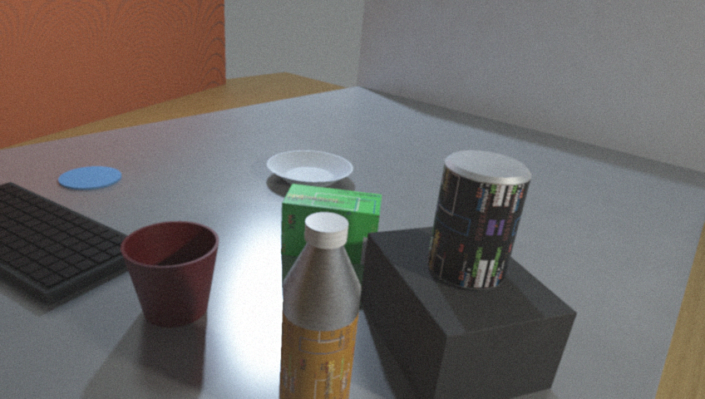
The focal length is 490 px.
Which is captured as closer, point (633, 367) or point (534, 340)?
point (534, 340)

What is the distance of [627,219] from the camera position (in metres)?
0.831

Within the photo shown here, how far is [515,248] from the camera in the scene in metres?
0.703

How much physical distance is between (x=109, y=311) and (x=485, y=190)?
39.5 cm

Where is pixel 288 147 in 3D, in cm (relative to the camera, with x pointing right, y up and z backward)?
(-13.2, 10.8, -101.4)

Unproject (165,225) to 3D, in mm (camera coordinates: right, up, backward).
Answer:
(-199, -28, -520)

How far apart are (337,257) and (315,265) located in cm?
1.7

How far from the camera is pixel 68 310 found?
0.500 m

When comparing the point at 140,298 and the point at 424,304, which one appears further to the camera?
the point at 140,298

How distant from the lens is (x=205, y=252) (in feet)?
1.715

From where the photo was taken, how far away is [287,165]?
0.895 meters

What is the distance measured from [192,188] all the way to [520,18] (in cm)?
95.1

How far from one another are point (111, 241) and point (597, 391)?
55.8 cm

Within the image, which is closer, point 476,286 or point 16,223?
point 476,286

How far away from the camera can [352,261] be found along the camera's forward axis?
2.054 feet

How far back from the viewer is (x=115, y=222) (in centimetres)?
67.1

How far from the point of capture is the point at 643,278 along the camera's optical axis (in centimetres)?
65.8

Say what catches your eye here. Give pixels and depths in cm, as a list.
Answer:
- plate (309, 167): 91.1 cm
- bottle (319, 314): 33.9 cm
- box (461, 323): 39.4 cm
- cup (172, 284): 45.8 cm
